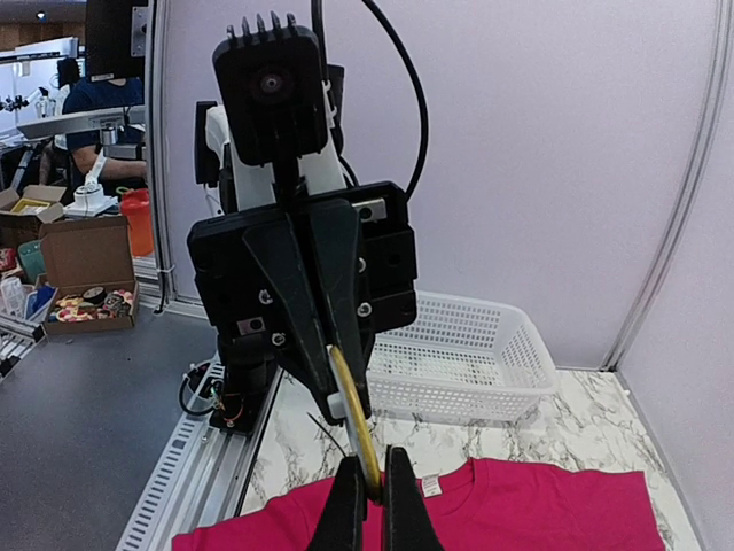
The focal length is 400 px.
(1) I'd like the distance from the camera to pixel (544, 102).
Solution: 57.8 cm
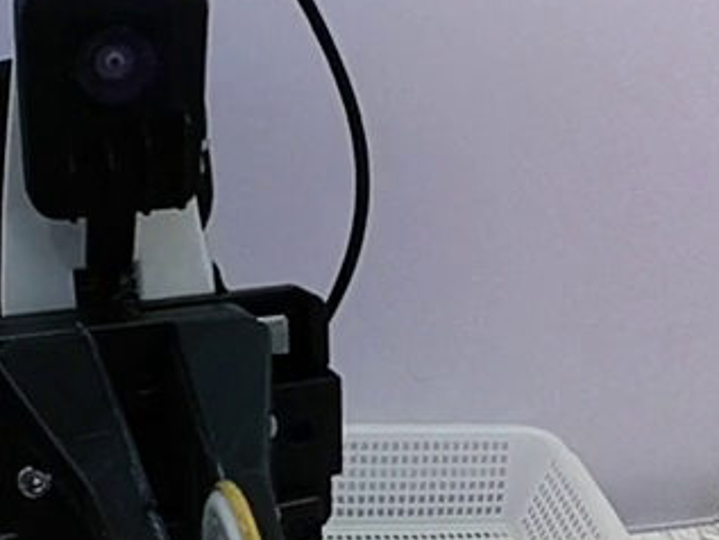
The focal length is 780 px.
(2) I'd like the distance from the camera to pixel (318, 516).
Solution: 18.5 cm
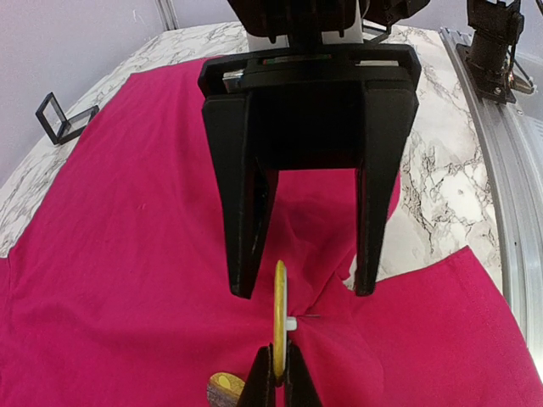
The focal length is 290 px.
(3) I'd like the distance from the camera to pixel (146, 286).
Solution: 21.1 cm
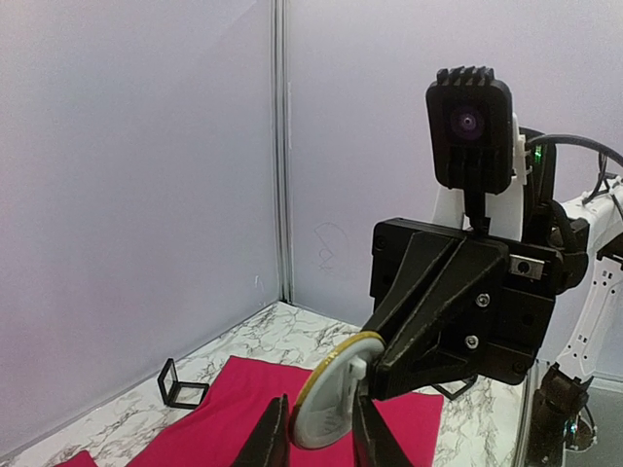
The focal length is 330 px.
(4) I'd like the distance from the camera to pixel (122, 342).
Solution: 57.8 cm
